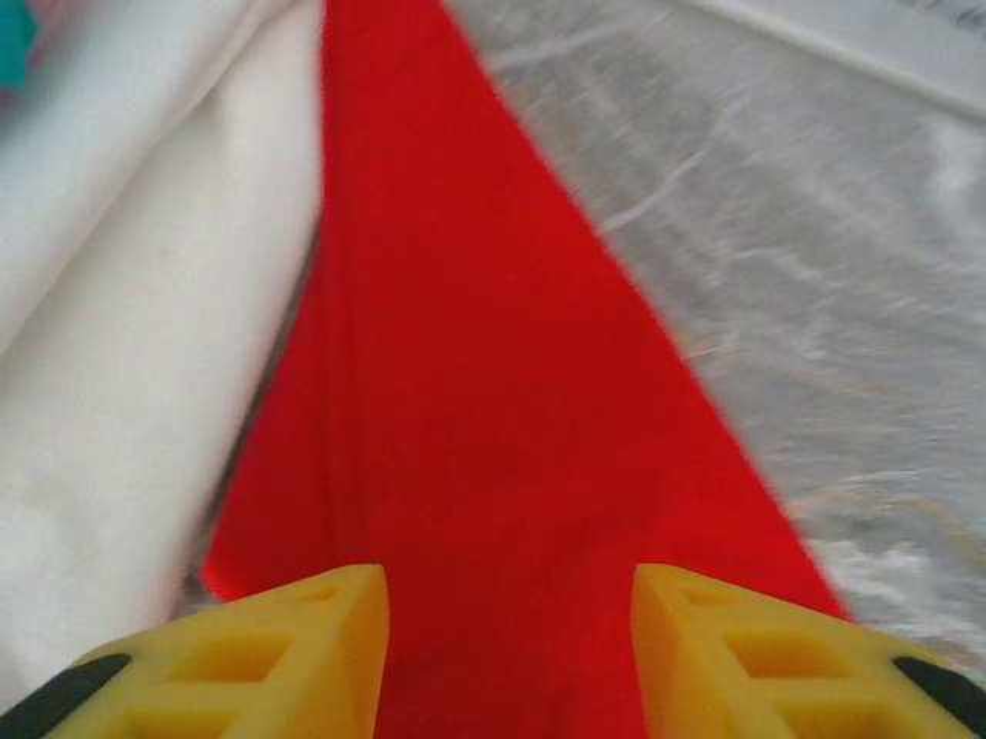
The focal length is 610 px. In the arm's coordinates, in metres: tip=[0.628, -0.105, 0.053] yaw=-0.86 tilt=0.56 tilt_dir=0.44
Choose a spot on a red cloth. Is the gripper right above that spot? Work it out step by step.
Red cloth: pixel (487, 424)
Where the gripper would land: (491, 568)
Offset right in the picture: about -0.001 m
Offset up in the picture: about 0.026 m
Picture right, in the arm's axes = (cos(yaw), sin(yaw)) = (cos(-0.86), sin(-0.86)) = (0.652, -0.758)
Picture up, in the arm's axes = (-sin(yaw), cos(yaw)) = (0.758, 0.652)
Move = offset right * picture right + offset up * picture up = -0.001 * (0.652, -0.758) + 0.026 * (0.758, 0.652) = (0.019, 0.018) m
New position = tip + move = (0.628, -0.105) + (0.019, 0.018) = (0.647, -0.087) m
Length of the move = sqrt(0.019^2 + 0.018^2) = 0.026 m
Lined up (within 0.02 m)? 0.026 >= 0.02, so no
